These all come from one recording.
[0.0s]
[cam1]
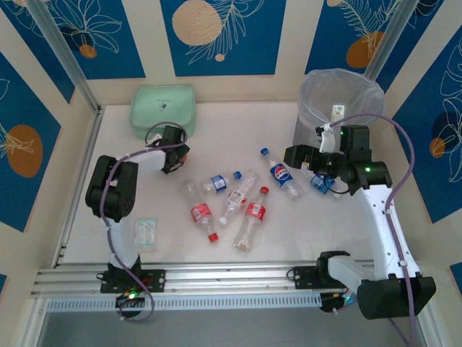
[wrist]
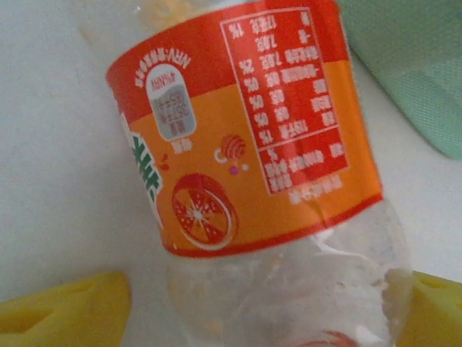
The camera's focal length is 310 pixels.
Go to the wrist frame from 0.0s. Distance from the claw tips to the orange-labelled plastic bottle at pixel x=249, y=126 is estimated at 2.2 inches.
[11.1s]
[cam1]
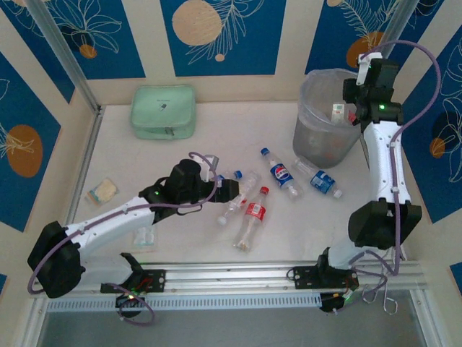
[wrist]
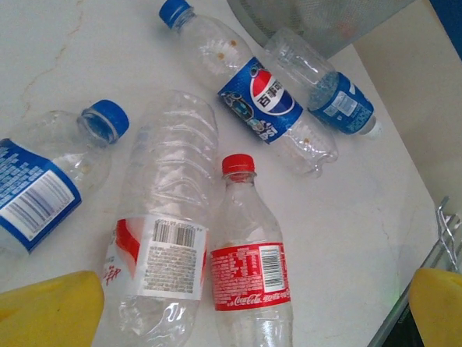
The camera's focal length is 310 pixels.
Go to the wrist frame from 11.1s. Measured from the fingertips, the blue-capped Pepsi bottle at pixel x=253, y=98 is 9.4 inches away.
